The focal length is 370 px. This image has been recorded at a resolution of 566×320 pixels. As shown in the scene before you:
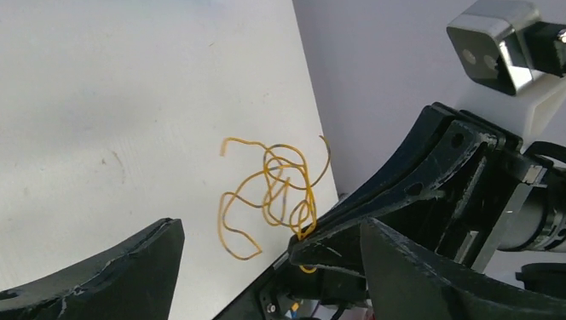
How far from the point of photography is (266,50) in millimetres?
654

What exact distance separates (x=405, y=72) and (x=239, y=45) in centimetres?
34.1

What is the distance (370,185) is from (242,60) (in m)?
0.431

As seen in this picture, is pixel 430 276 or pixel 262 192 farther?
pixel 262 192

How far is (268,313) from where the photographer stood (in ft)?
1.835

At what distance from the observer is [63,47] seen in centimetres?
35.8

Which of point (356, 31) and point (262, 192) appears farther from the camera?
point (356, 31)

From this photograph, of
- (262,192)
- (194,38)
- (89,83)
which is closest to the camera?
(89,83)

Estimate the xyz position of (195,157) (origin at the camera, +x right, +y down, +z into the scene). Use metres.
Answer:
(-0.115, -0.002, 0.482)

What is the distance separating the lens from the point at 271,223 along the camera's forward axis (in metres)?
0.602

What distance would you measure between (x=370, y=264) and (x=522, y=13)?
0.451 ft

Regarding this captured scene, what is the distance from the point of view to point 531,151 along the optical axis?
0.214m

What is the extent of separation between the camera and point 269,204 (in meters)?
0.604

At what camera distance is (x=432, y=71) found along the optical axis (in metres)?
0.710

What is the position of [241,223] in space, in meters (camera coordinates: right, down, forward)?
(-0.062, 0.096, 0.543)

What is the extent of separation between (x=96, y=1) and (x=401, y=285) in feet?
1.406

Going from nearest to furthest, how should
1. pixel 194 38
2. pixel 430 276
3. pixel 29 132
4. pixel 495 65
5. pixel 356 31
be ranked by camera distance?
1. pixel 430 276
2. pixel 495 65
3. pixel 29 132
4. pixel 194 38
5. pixel 356 31

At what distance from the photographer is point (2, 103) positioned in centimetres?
30.7

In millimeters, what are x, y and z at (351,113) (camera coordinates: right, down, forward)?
(148, -99, 802)

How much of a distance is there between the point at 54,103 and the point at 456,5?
65.3 centimetres

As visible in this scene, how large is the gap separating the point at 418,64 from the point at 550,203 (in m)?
0.554

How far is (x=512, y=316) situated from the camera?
5.4cm

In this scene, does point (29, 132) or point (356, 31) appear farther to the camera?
point (356, 31)
